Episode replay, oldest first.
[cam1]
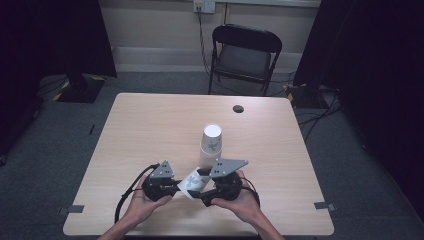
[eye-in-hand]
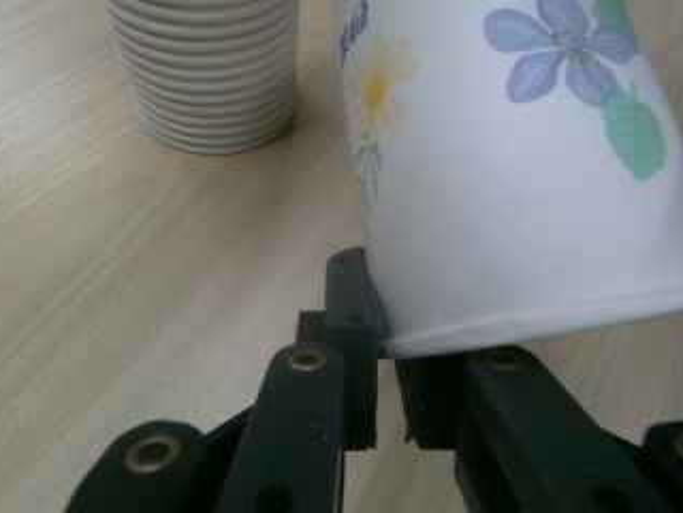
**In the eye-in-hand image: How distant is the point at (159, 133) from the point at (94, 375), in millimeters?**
103mm

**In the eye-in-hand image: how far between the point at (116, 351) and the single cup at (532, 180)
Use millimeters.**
136mm

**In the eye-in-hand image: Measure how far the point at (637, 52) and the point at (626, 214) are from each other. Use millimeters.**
28mm

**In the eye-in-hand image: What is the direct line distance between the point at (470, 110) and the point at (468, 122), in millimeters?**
2mm

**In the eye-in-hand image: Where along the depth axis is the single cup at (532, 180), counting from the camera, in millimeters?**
67mm

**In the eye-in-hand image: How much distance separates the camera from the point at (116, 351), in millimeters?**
149mm

